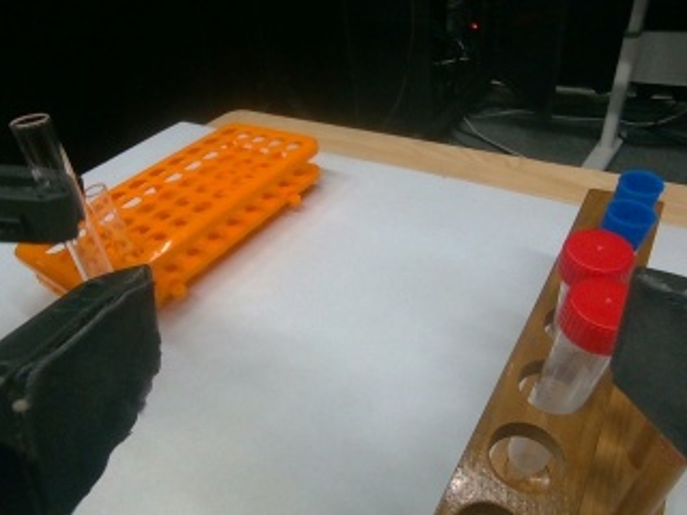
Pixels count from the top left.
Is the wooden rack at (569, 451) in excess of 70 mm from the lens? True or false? True.
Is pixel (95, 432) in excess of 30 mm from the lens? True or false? True.
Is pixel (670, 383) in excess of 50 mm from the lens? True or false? True.
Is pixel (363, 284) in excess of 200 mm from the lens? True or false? True.
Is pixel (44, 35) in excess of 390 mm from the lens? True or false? True.
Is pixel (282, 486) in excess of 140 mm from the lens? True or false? True.
